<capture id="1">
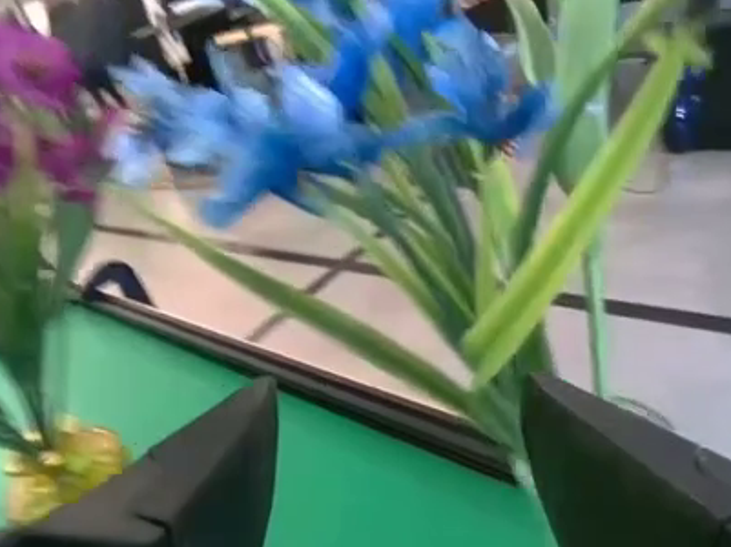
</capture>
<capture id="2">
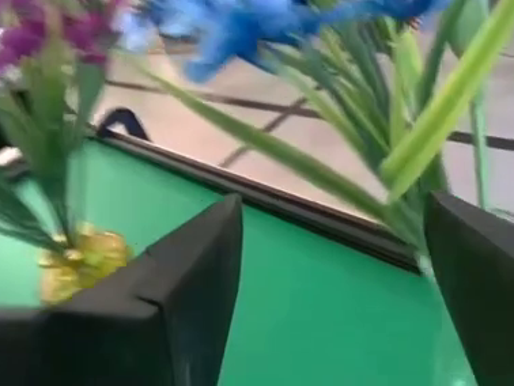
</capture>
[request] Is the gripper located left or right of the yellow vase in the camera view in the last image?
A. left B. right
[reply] B
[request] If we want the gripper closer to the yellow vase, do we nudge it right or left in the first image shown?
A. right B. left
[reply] B
